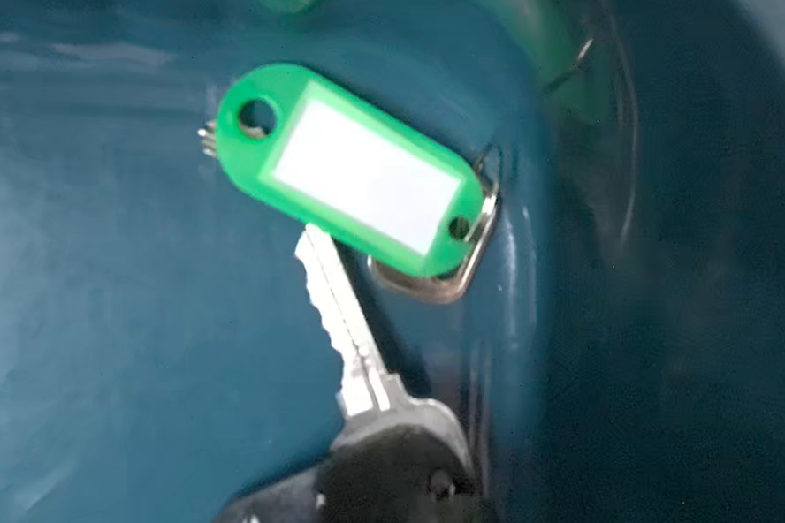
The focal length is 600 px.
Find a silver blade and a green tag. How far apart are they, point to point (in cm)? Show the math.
Silver blade: at (343, 328), depth ≈ 10.7 cm
Green tag: at (367, 170), depth ≈ 10.2 cm
Gap across the image ≈ 2.7 cm
Depth gap = 10.7 - 10.2 = 0.5 cm
Total distance = sqrt(gap across the image^2 + depth gap^2) = sqrt(2.7^2 + 0.5^2) = 2.7 cm
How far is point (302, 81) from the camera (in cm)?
9.8
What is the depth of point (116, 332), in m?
0.098
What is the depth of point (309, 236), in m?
0.105
